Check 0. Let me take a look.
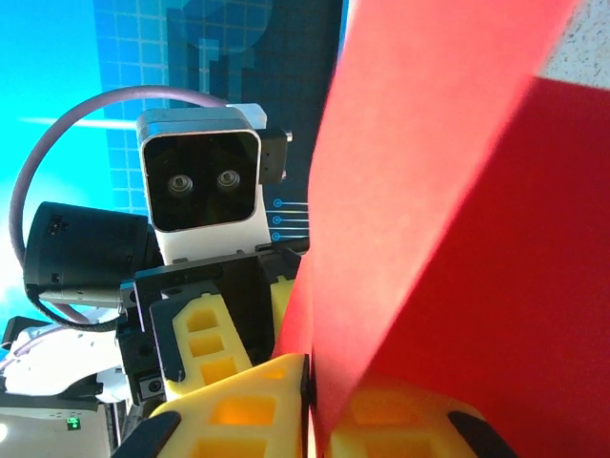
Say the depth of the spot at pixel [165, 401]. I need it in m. 0.171 m.
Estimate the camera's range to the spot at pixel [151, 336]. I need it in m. 0.156 m.
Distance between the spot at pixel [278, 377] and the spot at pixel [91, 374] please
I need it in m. 0.364 m.
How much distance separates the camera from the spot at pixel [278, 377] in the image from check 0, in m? 0.076 m.
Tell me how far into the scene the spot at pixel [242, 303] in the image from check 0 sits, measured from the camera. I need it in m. 0.169 m.
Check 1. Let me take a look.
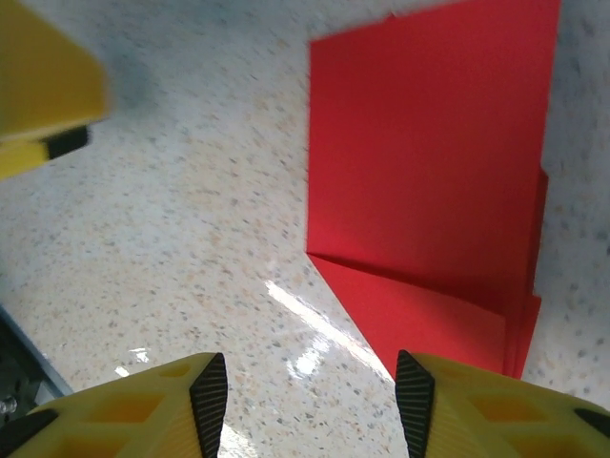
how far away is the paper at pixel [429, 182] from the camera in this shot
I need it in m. 0.151 m.
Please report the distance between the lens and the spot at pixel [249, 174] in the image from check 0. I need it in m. 0.155 m.
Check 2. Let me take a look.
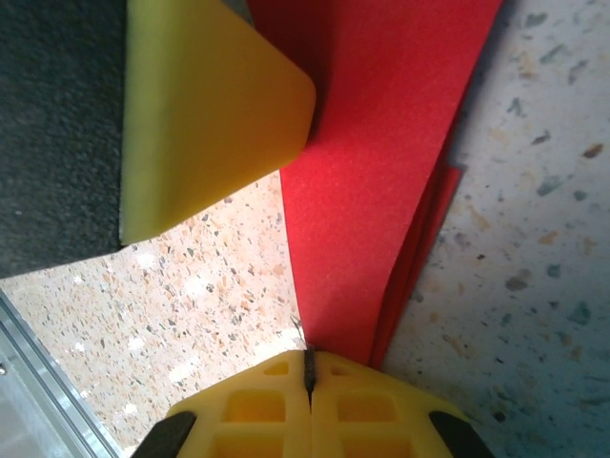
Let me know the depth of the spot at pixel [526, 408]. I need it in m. 0.067 m.
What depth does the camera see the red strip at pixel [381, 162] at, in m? 0.067 m.
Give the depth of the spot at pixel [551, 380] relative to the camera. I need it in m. 0.063 m.
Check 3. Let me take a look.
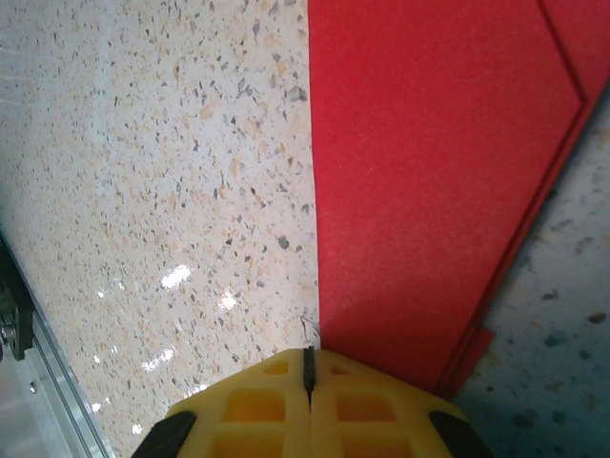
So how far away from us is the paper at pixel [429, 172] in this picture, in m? 0.064 m.
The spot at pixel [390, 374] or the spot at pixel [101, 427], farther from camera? The spot at pixel [101, 427].
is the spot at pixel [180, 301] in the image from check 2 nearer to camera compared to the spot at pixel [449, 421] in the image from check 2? Nope.
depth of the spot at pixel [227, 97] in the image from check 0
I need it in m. 0.693 m.
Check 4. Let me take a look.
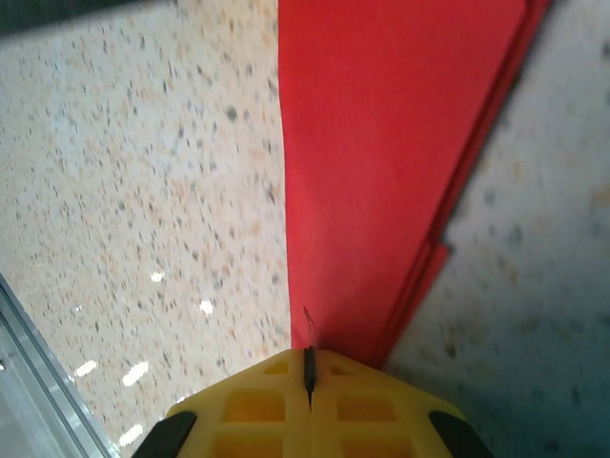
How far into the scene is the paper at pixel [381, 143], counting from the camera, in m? 0.070 m.
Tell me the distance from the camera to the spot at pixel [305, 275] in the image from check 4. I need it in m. 0.089 m.
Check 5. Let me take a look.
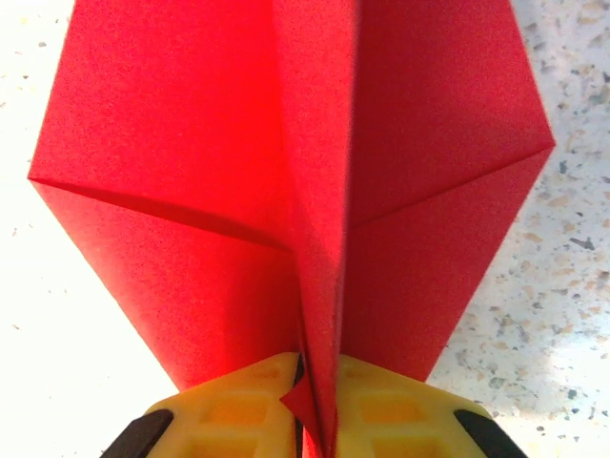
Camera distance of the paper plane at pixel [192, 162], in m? 0.074 m.
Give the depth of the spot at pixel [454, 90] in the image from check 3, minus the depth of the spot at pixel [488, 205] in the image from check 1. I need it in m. -0.081 m.
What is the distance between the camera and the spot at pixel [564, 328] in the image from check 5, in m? 0.086 m.
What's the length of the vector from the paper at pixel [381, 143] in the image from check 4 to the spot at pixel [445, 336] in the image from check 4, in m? 0.040 m.
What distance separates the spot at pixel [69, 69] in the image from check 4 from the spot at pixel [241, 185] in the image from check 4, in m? 0.106 m.
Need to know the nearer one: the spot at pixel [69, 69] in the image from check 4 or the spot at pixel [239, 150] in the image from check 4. The spot at pixel [239, 150] in the image from check 4.
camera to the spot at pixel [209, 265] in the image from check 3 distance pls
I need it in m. 0.122 m.
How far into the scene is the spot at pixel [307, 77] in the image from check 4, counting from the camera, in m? 0.077 m.
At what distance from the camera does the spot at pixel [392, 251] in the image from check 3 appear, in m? 0.072 m.
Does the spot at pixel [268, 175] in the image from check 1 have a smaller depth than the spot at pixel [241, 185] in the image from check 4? Nope.
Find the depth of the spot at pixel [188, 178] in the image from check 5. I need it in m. 0.074 m.
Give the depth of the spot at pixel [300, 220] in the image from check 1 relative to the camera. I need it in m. 0.183 m.
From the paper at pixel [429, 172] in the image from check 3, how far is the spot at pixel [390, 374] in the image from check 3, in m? 0.042 m.
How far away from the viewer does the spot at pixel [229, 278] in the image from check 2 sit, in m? 0.106 m.
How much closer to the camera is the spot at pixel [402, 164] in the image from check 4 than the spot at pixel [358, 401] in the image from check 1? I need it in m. 0.103 m.
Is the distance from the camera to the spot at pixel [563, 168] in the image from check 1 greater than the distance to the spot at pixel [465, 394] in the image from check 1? Yep.
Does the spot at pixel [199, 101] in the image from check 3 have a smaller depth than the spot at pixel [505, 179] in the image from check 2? Nope.
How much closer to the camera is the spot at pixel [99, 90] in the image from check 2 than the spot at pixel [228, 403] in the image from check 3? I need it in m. 0.027 m.
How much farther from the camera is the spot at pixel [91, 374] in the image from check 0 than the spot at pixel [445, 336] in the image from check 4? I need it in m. 0.284 m.
